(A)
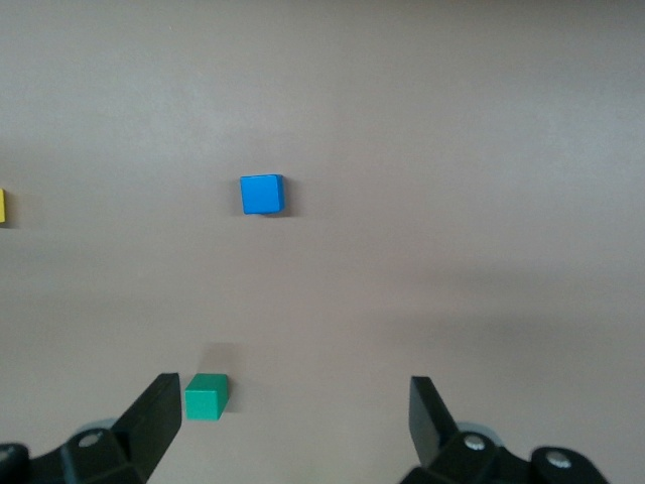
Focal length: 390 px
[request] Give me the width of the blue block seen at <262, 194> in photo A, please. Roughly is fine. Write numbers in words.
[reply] Six centimetres.
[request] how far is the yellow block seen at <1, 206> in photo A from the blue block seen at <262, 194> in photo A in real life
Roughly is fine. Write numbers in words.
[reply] Forty centimetres.
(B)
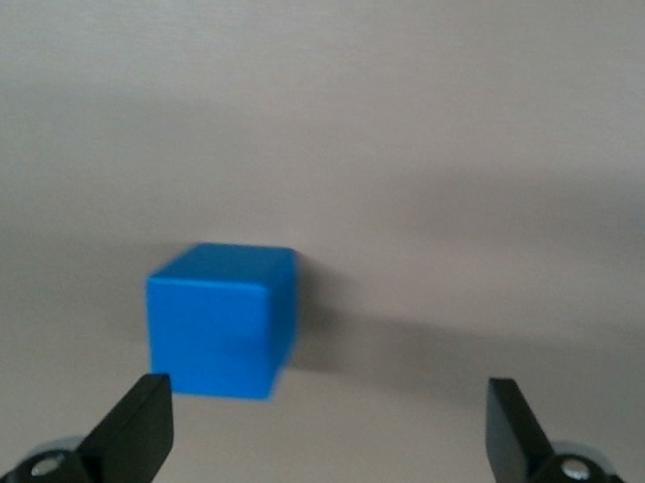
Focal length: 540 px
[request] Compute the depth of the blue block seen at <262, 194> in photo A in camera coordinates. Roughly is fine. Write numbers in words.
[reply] Fifty-one centimetres.
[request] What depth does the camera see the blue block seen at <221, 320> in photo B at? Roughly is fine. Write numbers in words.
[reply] Twenty-one centimetres.
